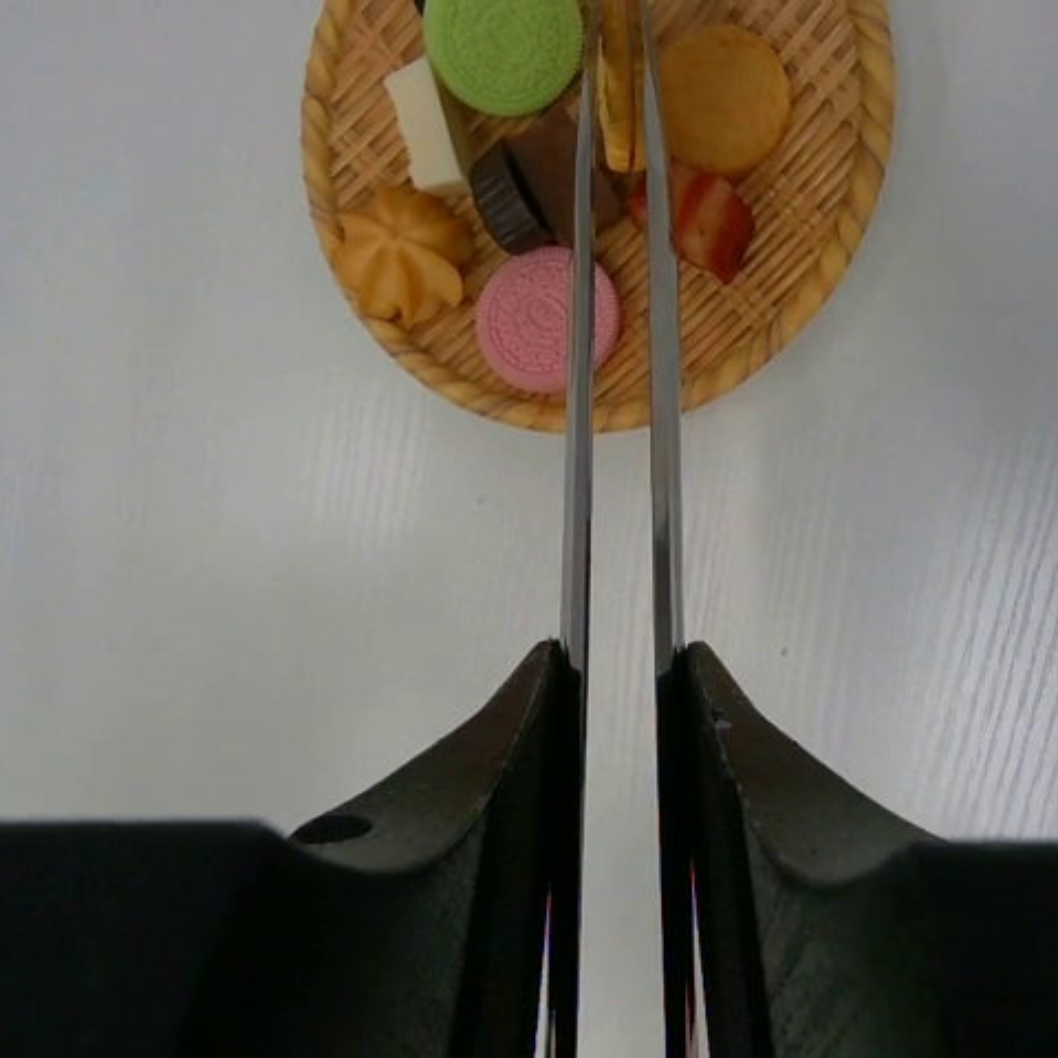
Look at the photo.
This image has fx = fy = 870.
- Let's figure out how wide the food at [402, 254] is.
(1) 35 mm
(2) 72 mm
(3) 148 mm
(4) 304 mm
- 1
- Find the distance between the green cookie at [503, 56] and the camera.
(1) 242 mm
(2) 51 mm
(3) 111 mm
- 1
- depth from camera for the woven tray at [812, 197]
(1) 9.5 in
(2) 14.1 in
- 1
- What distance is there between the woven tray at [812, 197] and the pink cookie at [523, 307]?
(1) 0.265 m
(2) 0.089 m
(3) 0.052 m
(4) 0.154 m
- 2
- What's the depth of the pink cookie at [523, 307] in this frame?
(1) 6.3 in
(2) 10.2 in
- 2
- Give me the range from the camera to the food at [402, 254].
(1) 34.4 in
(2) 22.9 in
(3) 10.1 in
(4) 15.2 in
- 3
